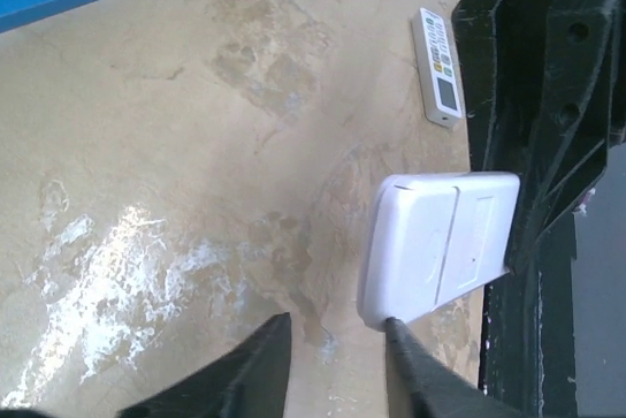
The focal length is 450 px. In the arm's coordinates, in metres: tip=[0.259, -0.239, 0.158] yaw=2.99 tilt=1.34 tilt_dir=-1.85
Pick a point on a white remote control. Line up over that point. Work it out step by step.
White remote control: pixel (442, 106)
Going straight down, the gripper lands at: (228, 395)
Error right in the image ≈ 0.178 m
Error up in the image ≈ 0.298 m
Image right, in the arm's axes = (cos(yaw), sin(yaw)) = (cos(2.99), sin(2.99)) = (-0.989, 0.151)
Image up, in the arm's axes = (-sin(yaw), cos(yaw)) = (-0.151, -0.989)
Move = error right × image right + error up × image up = 0.178 × (-0.989, 0.151) + 0.298 × (-0.151, -0.989) = (-0.221, -0.268) m
Goal = tip + move = (0.259, -0.239) + (-0.221, -0.268) = (0.038, -0.507) m
Distance to move = √((-0.221)² + (-0.268)²) = 0.347 m
Lined up already (within 0.02 m)? 0.347 ≥ 0.02, so no
